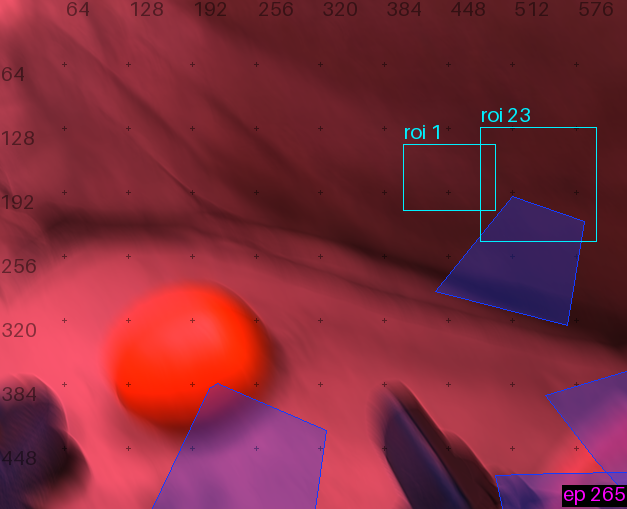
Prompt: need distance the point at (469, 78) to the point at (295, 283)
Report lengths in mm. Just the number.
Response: 157

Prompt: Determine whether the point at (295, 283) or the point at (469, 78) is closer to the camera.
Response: point at (469, 78)

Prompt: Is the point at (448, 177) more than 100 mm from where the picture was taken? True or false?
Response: True.

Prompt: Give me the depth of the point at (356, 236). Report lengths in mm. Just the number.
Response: 220

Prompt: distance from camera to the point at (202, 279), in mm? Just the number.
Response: 265

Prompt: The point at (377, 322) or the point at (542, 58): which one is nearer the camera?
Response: point at (542, 58)

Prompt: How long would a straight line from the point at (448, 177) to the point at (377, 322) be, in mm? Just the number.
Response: 93

